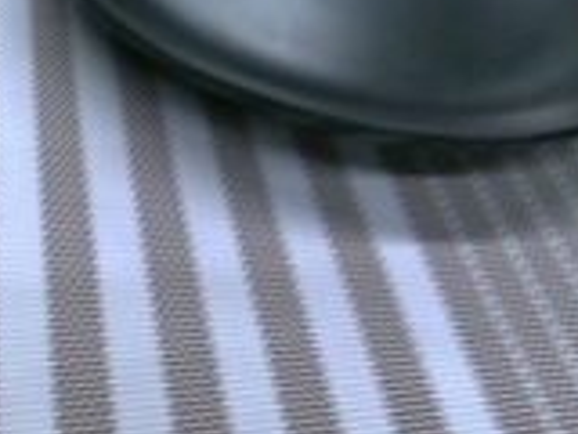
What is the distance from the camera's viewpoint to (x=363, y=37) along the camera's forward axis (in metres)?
0.24

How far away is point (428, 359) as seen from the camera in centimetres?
17.4

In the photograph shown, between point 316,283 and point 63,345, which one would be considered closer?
point 63,345

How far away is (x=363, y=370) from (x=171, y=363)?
0.04 m

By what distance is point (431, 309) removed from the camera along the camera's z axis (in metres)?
0.18

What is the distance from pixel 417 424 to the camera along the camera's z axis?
0.533 ft

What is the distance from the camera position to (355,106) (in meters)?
0.22

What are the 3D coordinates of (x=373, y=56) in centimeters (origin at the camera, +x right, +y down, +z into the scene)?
(2.5, -4.7, 23.8)

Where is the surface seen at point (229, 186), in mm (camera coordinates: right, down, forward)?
(-16, -8, 199)

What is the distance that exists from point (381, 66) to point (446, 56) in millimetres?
23

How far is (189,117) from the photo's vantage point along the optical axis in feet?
0.70

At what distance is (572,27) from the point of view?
0.864 feet

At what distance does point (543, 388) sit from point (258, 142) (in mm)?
94

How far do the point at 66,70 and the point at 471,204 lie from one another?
117mm

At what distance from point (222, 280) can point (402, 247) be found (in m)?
0.05

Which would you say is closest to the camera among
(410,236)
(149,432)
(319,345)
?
(149,432)

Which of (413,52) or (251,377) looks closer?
(251,377)

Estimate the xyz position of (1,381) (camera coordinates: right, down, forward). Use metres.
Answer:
(-0.058, 0.033, 0.151)

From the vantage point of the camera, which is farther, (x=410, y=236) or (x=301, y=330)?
(x=410, y=236)

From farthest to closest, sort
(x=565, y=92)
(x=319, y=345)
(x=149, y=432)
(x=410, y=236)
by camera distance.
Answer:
(x=565, y=92)
(x=410, y=236)
(x=319, y=345)
(x=149, y=432)

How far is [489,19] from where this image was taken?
262 millimetres

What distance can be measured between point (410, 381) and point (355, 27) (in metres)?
0.12

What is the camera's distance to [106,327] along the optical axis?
0.16m
